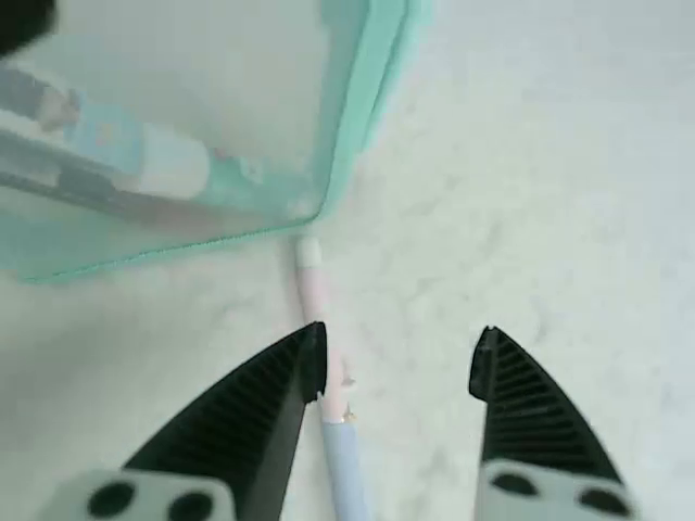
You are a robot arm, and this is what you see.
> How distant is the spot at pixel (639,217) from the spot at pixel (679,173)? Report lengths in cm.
4.1 centimetres
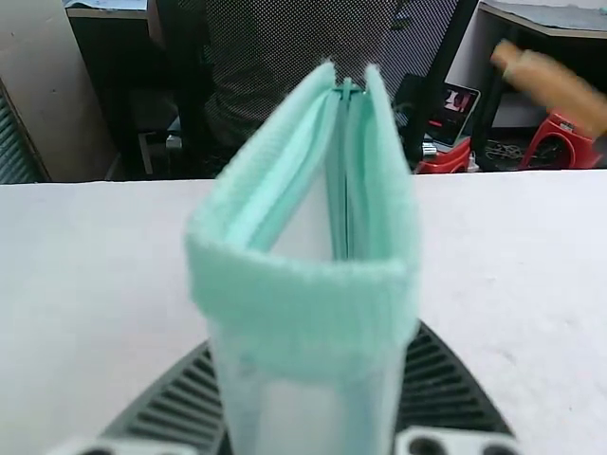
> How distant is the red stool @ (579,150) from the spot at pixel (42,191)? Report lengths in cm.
211.0 centimetres
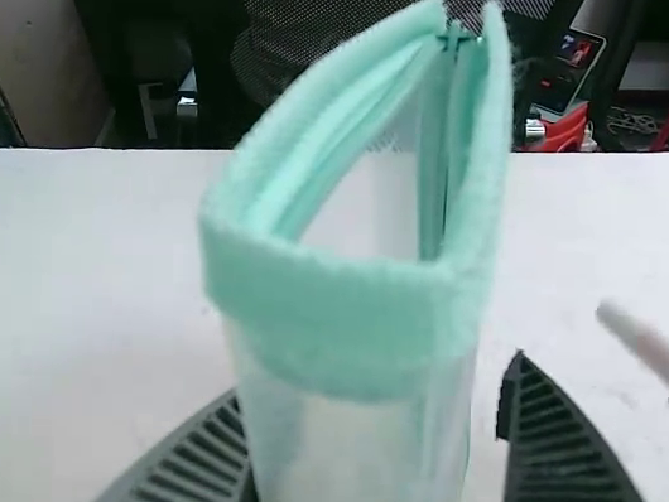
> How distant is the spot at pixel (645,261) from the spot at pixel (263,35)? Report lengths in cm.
70.5 centimetres
